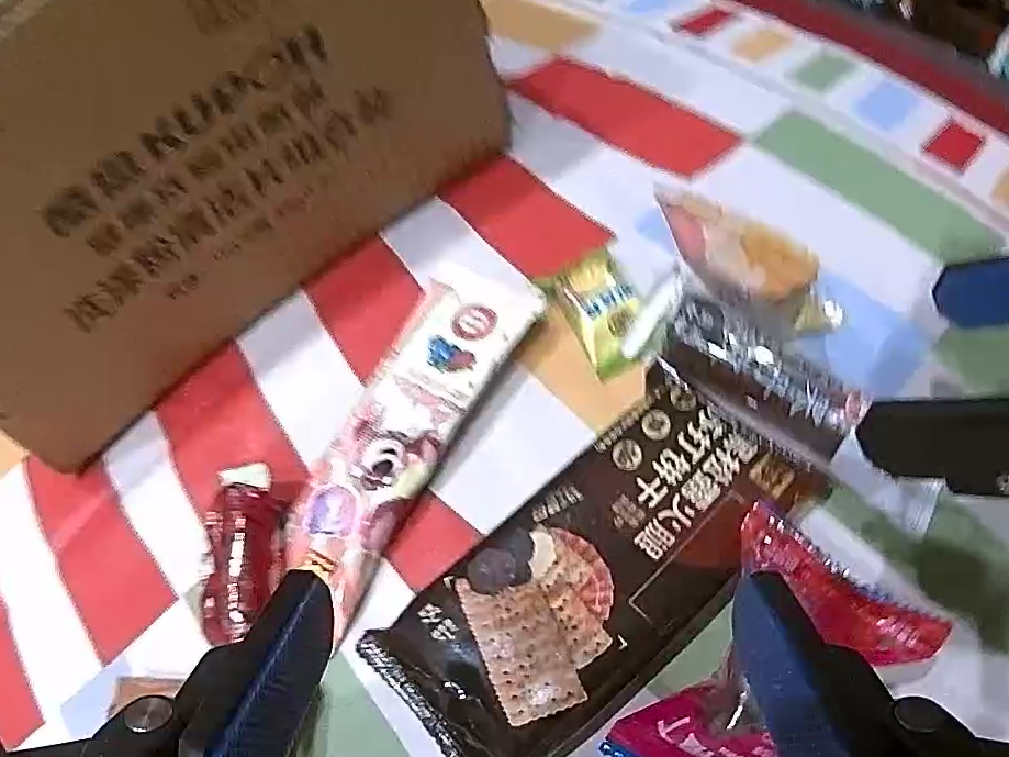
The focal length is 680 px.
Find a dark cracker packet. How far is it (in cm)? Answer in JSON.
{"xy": [652, 503], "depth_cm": 17.0}
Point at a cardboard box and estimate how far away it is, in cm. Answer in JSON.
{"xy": [141, 142], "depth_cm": 16.4}
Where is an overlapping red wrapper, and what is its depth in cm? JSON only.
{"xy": [695, 746], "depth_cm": 13.6}
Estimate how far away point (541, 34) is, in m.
0.321
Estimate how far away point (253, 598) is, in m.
0.169
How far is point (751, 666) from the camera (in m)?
0.103
